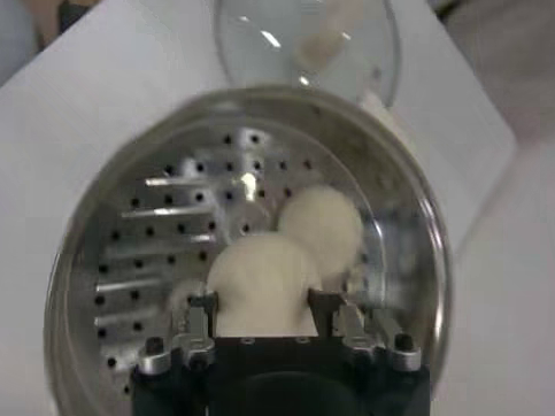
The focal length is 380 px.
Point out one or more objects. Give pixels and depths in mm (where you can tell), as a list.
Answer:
- perforated floor (143, 261): 275 mm
- glass cover (303, 31)

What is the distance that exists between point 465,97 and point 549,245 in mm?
264

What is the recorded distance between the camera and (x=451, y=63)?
2.089ft

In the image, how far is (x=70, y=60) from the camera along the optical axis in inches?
15.30

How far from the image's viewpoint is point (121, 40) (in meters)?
0.412

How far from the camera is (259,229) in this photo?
0.318m

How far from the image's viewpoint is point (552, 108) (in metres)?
0.738

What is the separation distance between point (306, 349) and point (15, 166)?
36.0cm

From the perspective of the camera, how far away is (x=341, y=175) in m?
0.347

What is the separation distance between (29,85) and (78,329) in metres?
0.272

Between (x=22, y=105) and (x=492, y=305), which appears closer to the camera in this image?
(x=22, y=105)

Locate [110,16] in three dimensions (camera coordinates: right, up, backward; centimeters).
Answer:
(-18.5, 21.2, -40.8)

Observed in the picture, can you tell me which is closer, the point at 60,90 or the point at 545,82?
the point at 60,90

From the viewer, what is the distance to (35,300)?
36.8cm

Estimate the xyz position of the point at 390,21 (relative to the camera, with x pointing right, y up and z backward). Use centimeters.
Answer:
(16.8, 28.0, -58.5)

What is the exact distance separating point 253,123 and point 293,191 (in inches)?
2.67

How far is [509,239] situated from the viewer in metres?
0.599

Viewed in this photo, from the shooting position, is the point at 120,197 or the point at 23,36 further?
the point at 23,36
